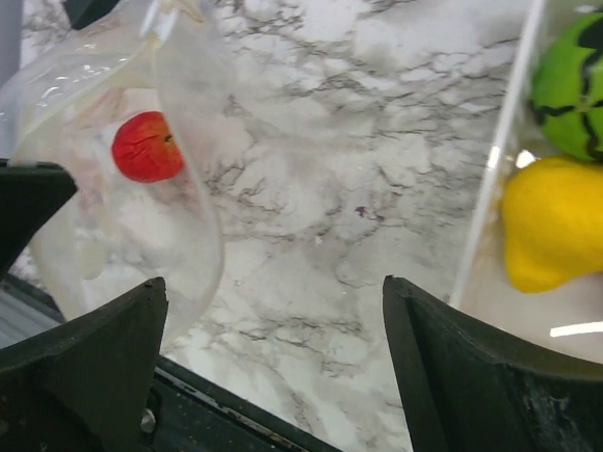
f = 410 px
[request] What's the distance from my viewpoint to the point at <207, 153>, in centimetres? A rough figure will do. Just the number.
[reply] 40
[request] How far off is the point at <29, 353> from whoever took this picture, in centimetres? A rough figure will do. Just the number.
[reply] 8
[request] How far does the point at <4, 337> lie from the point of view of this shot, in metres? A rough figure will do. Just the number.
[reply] 0.61
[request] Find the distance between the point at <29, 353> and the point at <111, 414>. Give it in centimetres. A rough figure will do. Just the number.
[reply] 3
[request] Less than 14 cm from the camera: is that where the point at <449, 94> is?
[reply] nope
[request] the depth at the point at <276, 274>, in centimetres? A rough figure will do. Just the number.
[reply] 37
